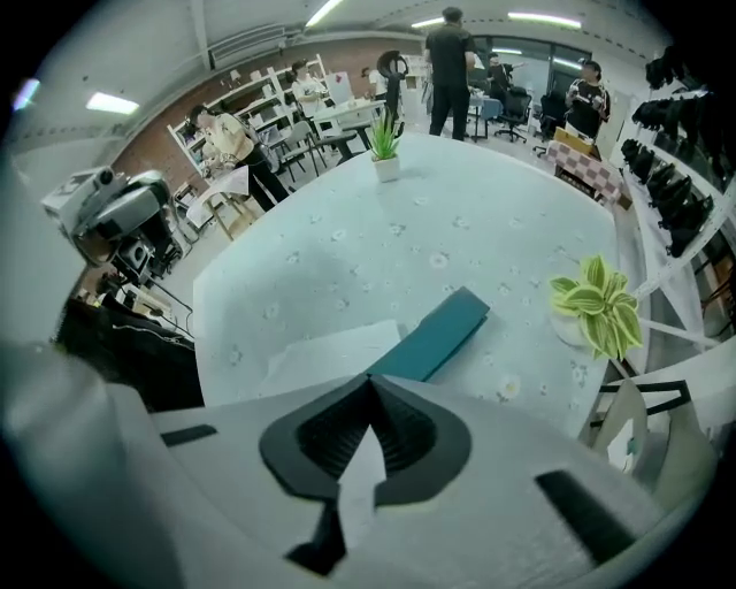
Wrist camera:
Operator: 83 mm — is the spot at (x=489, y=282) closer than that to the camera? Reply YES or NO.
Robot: NO
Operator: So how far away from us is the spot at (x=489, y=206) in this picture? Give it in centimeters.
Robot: 23 cm
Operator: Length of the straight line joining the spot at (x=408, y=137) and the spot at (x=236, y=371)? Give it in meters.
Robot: 0.71 m
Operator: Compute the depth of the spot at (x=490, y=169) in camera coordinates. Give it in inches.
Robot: 11 in
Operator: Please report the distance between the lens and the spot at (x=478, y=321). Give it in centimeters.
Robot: 12 cm
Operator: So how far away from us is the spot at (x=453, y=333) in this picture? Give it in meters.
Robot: 0.11 m
